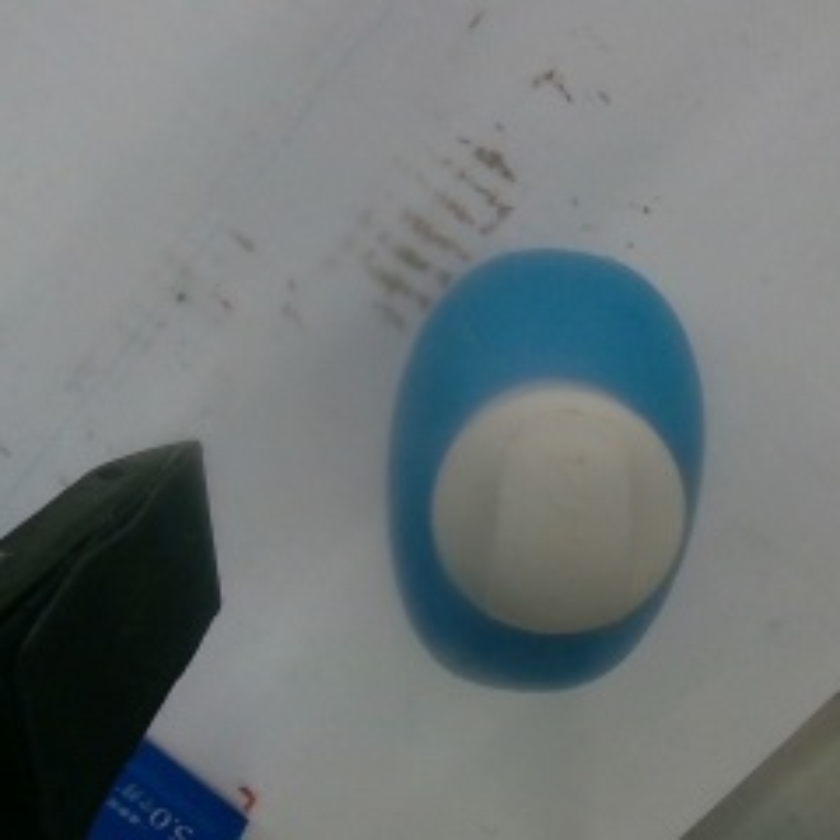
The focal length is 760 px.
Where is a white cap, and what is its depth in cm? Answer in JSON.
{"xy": [558, 495], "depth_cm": 9.1}
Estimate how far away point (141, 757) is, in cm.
30.2
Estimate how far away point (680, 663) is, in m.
0.301
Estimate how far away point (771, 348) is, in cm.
27.9
